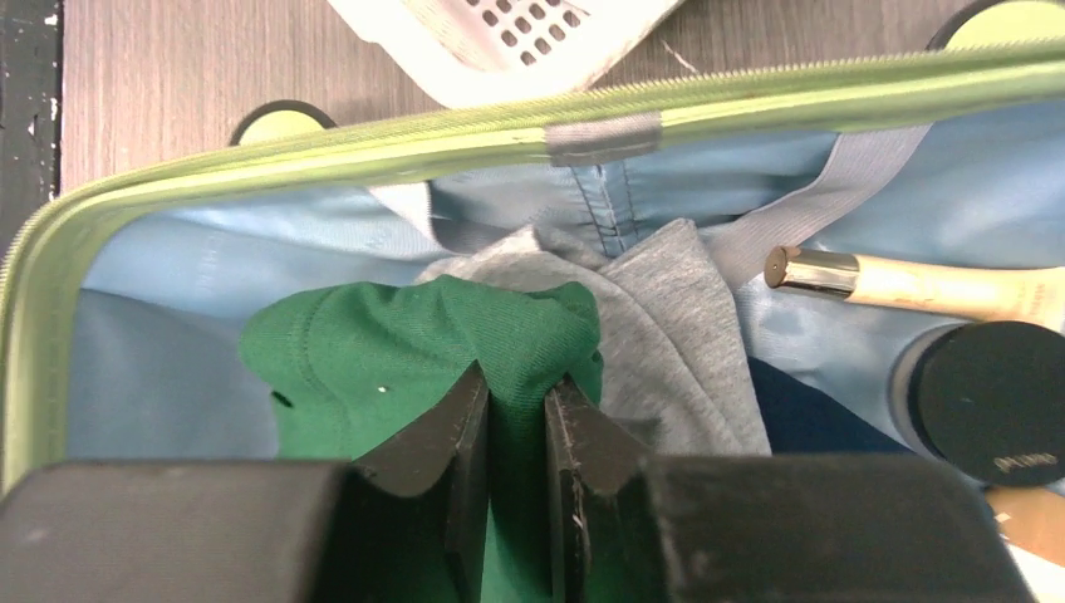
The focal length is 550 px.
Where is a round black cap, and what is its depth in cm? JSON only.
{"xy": [989, 373], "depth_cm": 20.1}
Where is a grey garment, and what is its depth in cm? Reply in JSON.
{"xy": [678, 390], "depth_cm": 19.3}
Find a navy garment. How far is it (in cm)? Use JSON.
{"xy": [811, 426], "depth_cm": 20.1}
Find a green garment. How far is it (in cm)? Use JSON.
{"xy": [361, 348], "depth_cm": 17.2}
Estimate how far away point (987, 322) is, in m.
0.202
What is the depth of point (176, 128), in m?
0.320
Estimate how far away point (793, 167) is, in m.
0.167
